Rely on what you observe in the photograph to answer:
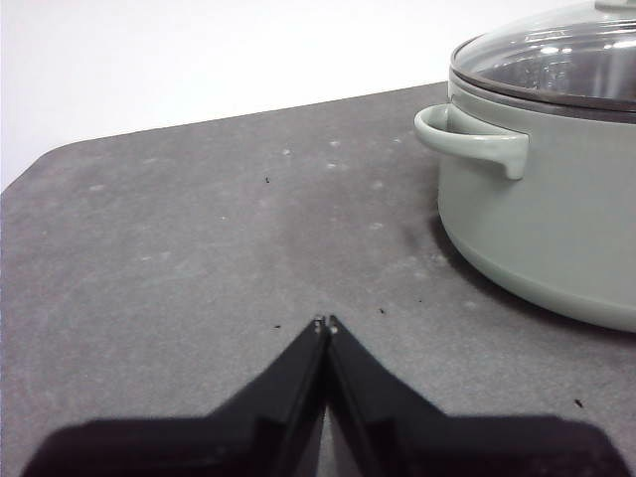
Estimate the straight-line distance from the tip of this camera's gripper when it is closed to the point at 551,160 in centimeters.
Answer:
15.7

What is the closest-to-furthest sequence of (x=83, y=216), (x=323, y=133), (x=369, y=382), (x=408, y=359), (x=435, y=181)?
1. (x=369, y=382)
2. (x=408, y=359)
3. (x=435, y=181)
4. (x=83, y=216)
5. (x=323, y=133)

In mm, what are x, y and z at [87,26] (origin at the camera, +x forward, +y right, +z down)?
(666, -349, -314)

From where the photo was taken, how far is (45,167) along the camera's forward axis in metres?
0.665

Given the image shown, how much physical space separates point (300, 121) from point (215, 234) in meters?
0.325

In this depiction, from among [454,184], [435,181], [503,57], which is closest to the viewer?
[454,184]

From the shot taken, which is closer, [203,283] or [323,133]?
[203,283]

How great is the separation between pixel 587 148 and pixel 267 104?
631 millimetres

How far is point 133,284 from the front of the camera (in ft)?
1.227

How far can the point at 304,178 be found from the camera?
514mm

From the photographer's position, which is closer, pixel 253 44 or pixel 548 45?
pixel 548 45

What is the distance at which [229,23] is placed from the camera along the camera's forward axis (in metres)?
0.695

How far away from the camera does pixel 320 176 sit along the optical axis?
1.685ft

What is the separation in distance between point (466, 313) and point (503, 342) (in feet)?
0.102

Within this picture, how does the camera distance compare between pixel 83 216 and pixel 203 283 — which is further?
pixel 83 216

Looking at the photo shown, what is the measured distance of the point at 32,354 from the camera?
1.037ft

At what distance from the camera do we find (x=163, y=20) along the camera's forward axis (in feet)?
2.225

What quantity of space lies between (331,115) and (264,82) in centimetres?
14.0

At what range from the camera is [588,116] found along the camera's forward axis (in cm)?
20.4

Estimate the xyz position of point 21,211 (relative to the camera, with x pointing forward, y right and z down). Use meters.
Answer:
(0.534, -0.358, -0.033)

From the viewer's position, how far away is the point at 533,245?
24.9 cm

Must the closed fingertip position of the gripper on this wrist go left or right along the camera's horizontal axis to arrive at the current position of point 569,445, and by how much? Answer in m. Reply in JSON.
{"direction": "right", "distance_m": 0.028}

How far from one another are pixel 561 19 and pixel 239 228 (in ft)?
1.052

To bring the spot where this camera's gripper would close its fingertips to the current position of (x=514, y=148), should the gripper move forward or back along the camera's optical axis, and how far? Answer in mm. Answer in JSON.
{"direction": "forward", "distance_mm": 96}

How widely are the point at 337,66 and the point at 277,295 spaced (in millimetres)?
533

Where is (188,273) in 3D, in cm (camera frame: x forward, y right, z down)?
(37.9, -11.5, 2.9)

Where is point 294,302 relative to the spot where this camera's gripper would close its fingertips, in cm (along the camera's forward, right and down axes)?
(19.8, -2.2, 2.0)
